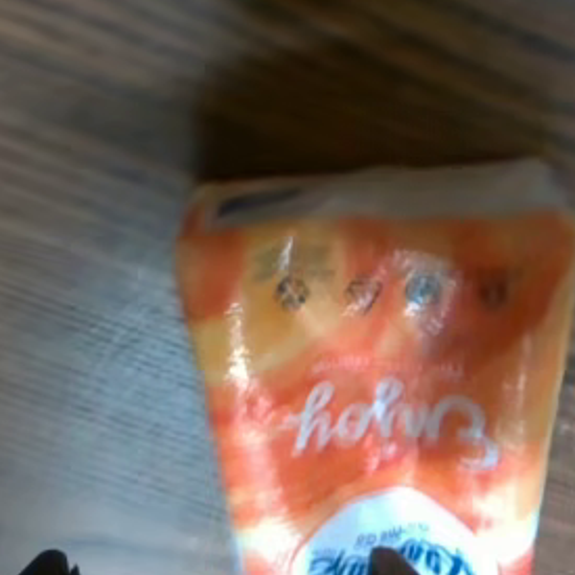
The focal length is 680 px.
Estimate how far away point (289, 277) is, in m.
0.089
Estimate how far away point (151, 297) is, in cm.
12.4
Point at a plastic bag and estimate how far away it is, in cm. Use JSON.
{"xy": [383, 281], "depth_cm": 8.7}
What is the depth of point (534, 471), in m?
0.099
